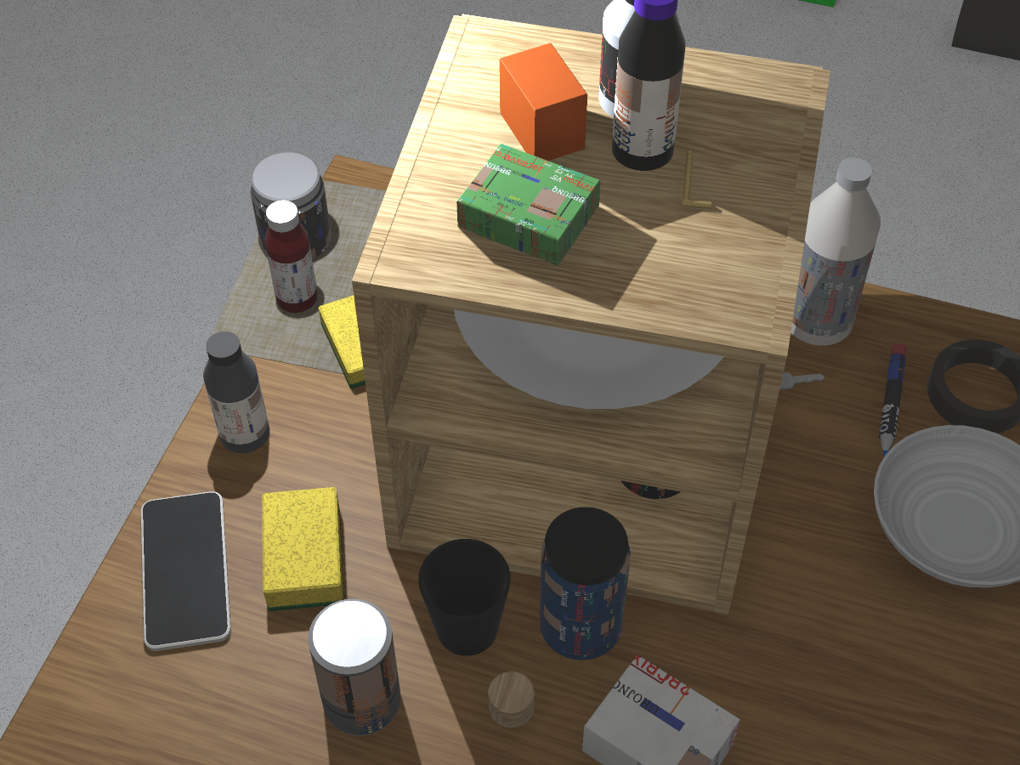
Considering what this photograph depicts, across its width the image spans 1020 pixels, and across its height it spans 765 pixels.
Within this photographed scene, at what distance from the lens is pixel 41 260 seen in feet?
8.09

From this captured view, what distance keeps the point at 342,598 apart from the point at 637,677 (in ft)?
0.90

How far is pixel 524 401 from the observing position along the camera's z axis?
49.24 inches

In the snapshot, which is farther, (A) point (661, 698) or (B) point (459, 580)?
(B) point (459, 580)

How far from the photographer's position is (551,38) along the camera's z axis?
1.25 m

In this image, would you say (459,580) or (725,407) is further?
(459,580)

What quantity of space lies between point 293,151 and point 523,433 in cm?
149.7

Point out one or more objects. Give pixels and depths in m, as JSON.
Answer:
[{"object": "bottle", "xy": [648, 86], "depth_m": 1.093}, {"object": "box", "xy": [657, 722], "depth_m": 1.231}]

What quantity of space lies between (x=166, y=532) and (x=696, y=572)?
0.48 m

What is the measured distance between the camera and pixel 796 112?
1199 millimetres

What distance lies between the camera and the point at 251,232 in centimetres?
250.0

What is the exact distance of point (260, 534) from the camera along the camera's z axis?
1.40m

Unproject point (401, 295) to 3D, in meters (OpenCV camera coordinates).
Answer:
(-0.078, -0.062, 1.096)

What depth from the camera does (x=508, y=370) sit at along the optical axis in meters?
1.25

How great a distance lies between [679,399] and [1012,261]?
54.85 inches

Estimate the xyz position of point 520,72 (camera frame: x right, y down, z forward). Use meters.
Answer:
(0.008, -0.232, 1.144)

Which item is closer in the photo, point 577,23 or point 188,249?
point 188,249

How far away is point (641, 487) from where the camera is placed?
1.39m
